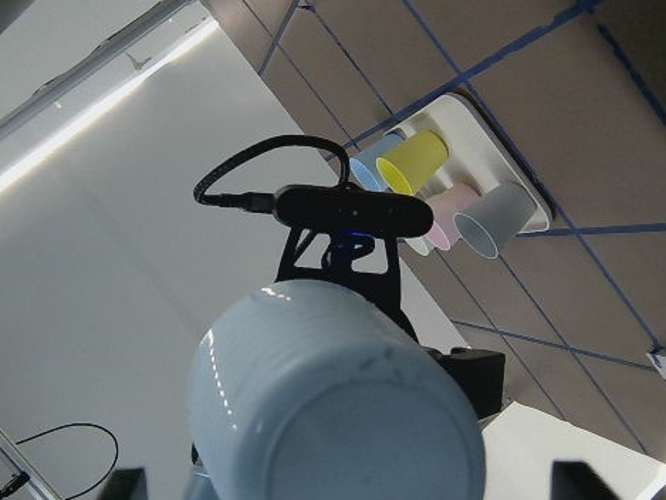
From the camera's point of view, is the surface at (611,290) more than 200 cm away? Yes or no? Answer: No
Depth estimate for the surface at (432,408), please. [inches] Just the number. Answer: 5.7
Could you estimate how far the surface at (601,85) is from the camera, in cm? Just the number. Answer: 62.3
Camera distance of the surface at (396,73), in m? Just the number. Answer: 0.927
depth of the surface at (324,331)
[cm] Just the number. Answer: 15.9
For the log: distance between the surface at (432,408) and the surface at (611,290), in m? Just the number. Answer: 0.794
